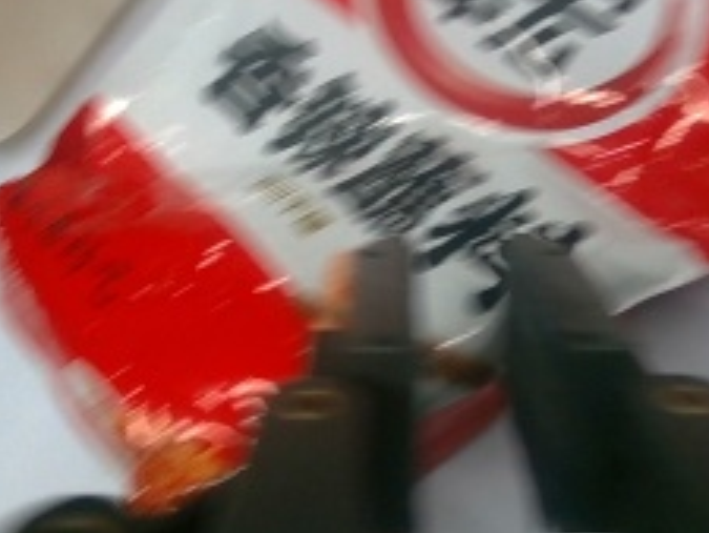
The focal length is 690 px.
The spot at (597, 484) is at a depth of 0.07 m.
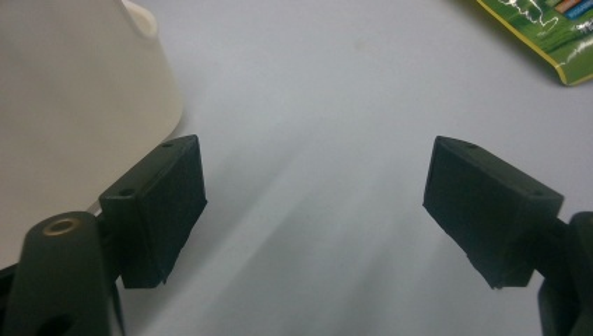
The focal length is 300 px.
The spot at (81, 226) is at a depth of 0.07 m.
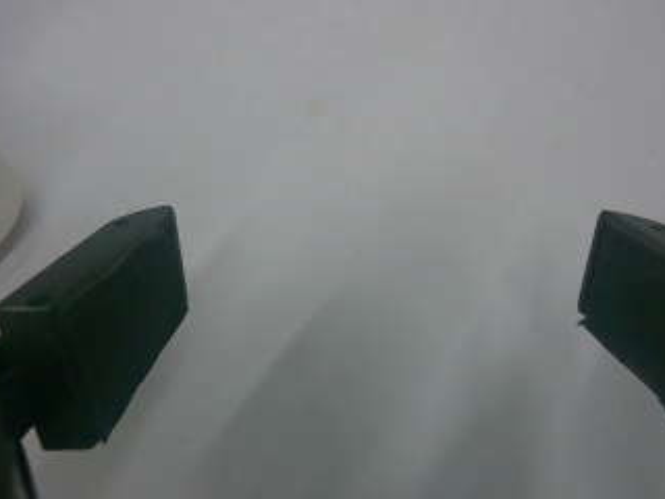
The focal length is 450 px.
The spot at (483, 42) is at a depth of 0.18 m.
